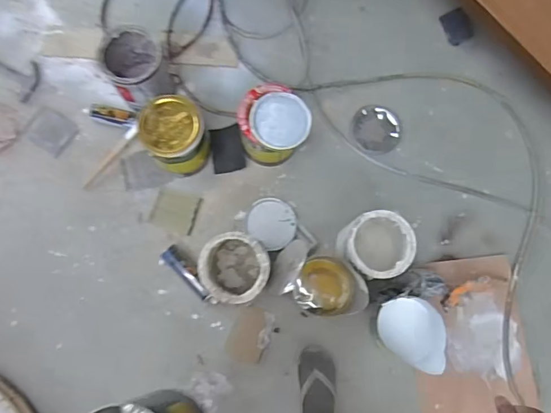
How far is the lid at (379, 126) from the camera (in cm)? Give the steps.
Edge pixels: (351, 129), (401, 129)
Physical size ≈ 15.3 cm
Apparent size = 401 - 351 = 50 px
Focal length ≈ 440 px
Depth = focal length * physical size / apparent size = 440 * 15.3 / 50 = 134.6 cm
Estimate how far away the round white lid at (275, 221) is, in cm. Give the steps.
Edge pixels: (272, 197), (272, 251)
Physical size ≈ 15.3 cm
Apparent size = 251 - 197 = 54 px
Depth = focal length * physical size / apparent size = 440 * 15.3 / 54 = 124.7 cm
